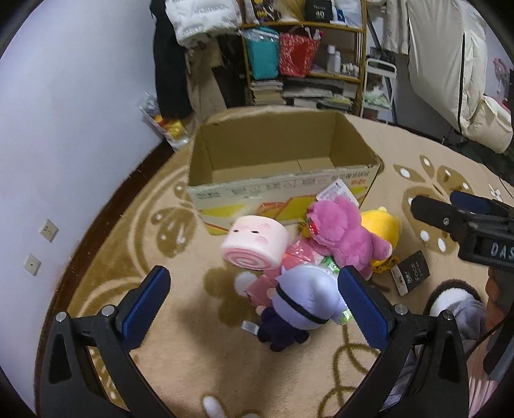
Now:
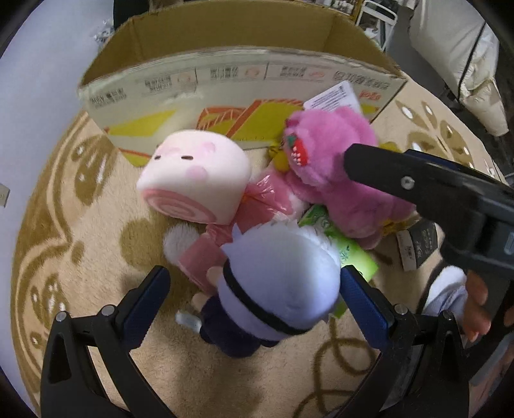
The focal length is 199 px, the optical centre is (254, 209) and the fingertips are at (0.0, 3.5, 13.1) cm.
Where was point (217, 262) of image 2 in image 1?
[272, 286]
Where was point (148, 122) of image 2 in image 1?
[228, 209]
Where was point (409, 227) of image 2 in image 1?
[398, 263]
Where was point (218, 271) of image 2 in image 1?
[273, 290]
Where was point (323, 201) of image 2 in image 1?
[331, 253]
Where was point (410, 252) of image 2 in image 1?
[401, 280]
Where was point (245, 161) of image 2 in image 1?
[285, 233]
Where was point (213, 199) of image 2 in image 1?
[269, 254]
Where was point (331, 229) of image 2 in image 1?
[338, 269]
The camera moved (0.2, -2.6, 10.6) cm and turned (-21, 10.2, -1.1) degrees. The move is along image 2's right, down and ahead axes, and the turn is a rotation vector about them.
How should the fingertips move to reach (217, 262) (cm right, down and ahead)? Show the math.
In image 1: (272, 286)
Lens distortion: too large to triangulate
Depth by eye: about 12.5 cm
Right of the camera = (x - centre x) * depth / focal length = (217 - 254) * 12.5 / 199 = -2.3 cm
Down from the camera = (y - centre y) * depth / focal length = (262 - 209) * 12.5 / 199 = 3.3 cm
Offset = (right, down, depth) - fingertips = (-2.3, 3.3, 12.5) - (0.0, 3.5, 13.1) = (-2.3, -0.2, -0.6) cm
Would the fingertips close on that exact spot? maybe
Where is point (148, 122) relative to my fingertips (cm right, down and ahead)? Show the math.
In image 1: (228, 209)
Lens distortion: too large to triangulate
Depth by eye: about 12.2 cm
Right of the camera: about -7.9 cm
Down from the camera: about -6.5 cm
Offset = (right, down, depth) - fingertips = (-7.9, -6.5, 12.2) - (0.0, 3.5, 13.1) = (-7.9, -10.0, -0.9) cm
Would the fingertips close on that exact spot? no
